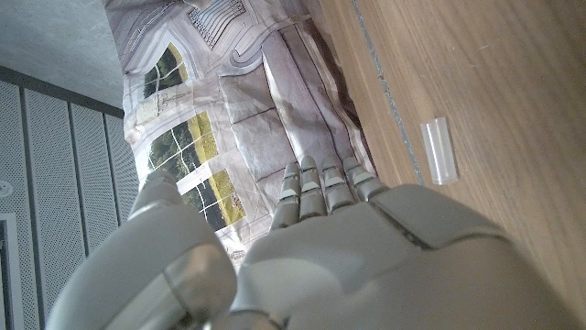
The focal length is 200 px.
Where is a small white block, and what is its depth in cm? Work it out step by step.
Position in the image: (439, 151)
Edges: (432, 120), (446, 183)
Size in the image = sqrt((446 - 432)^2 + (183 - 120)^2) = 65 px
Actual size: about 6.4 cm
Distance = focal length * actual size / size in the image = 200 * 6.4 / 65 = 19.7 cm
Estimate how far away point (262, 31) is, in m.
0.630
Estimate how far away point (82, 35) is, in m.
0.989
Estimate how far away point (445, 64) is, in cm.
18.3
